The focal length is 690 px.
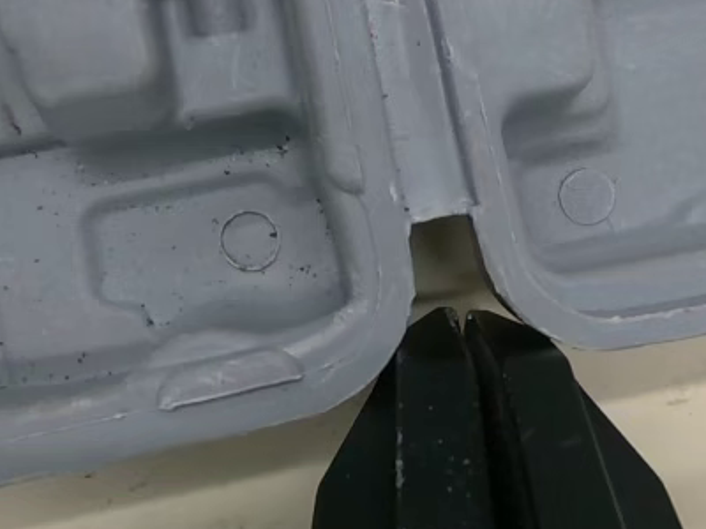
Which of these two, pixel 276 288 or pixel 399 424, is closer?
pixel 399 424

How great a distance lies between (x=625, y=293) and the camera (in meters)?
0.08

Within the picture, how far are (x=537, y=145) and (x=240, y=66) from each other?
4.1 cm

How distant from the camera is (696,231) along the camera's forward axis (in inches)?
3.67

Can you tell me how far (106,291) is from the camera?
0.296 feet

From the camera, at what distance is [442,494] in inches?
2.35

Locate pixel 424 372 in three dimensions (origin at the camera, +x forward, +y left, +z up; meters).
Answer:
(0.078, -0.008, -0.012)

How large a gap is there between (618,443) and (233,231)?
54 millimetres

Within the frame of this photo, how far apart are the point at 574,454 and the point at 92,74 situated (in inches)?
2.75

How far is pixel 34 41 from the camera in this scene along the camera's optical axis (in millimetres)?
86

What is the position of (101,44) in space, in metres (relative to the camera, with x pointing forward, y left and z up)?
(0.084, 0.030, 0.026)

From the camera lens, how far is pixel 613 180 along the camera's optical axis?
96 mm

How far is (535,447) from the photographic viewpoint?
0.212ft

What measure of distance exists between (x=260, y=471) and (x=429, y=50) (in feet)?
0.20

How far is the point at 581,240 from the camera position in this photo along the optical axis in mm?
94

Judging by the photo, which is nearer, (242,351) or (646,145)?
(242,351)

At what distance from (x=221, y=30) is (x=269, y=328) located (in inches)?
1.45

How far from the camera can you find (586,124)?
95 mm

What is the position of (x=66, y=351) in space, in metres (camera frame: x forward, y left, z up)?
(0.089, 0.036, -0.011)
